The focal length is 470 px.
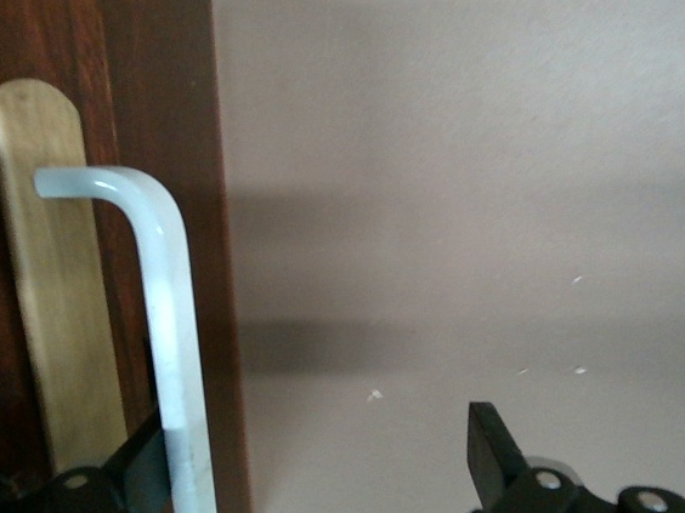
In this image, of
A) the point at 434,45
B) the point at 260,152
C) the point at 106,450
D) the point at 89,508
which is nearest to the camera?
the point at 89,508

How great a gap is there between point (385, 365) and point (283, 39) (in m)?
0.194

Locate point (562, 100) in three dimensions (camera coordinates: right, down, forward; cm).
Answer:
(11.3, -8.1, 23.6)

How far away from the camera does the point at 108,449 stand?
15.2cm

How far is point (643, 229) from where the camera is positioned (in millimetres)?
244

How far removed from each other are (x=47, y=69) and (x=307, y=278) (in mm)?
170

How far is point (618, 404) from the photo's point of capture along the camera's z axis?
26.8cm

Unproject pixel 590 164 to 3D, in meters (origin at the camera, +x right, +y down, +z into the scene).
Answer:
(0.130, -0.048, 0.240)

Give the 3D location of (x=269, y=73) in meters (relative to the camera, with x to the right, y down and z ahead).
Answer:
(-0.040, -0.099, 0.255)

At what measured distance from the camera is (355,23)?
24.2 cm

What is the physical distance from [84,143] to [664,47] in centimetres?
26.0

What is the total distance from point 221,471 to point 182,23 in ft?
0.769

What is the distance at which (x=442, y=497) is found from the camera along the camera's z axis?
299 mm

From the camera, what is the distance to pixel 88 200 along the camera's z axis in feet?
0.471

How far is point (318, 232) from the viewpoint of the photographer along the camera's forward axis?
0.271 meters

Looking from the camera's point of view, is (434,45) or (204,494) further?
(434,45)

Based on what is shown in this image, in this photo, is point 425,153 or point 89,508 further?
point 425,153

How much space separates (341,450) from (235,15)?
0.265 meters

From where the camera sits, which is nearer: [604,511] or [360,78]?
[604,511]

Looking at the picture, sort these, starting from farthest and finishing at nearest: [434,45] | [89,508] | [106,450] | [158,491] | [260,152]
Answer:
[260,152]
[434,45]
[106,450]
[158,491]
[89,508]

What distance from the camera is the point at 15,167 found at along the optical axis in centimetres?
12.1

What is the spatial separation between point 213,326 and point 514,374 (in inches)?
6.89

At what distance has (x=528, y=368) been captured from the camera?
0.889 ft
